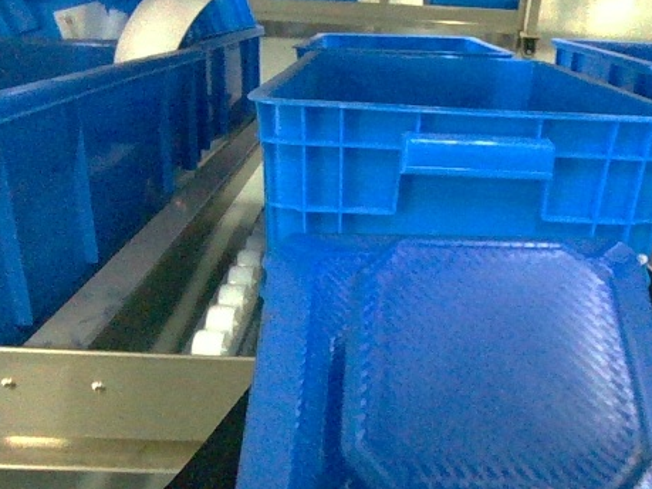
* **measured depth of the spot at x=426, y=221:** 41.4 centimeters.
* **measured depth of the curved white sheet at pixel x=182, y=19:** 70.1 centimeters.
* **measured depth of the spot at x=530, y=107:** 75.5 centimeters.
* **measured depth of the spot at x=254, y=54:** 112.1 centimeters.
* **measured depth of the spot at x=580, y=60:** 98.7 centimeters.
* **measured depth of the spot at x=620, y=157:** 37.8 centimeters.
